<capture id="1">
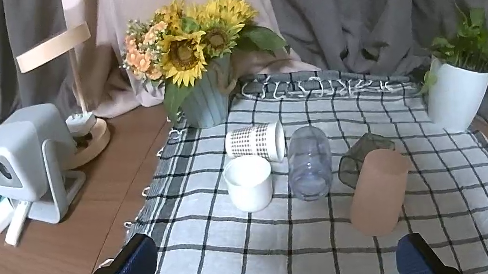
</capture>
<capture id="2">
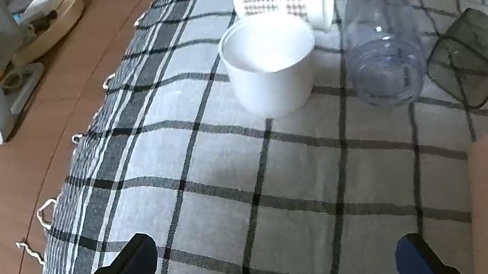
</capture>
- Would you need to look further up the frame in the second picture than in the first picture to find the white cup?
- yes
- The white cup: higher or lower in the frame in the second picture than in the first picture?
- higher
